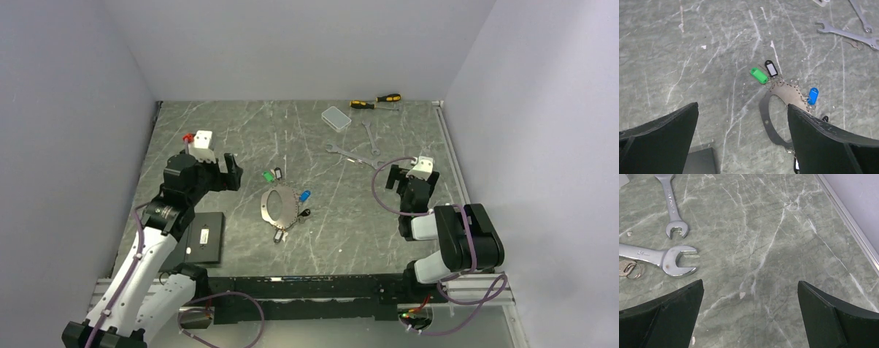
Question: hey which is nearer the gripper tips, the loose small key seen at column 620, row 267 or the large wrench seen at column 651, row 255?
Answer: the large wrench

Question: Can you tell me the distance from the gripper's fingers to the small wrench seen at column 671, row 206? Say it as you would aloud.
Answer: twenty-one centimetres

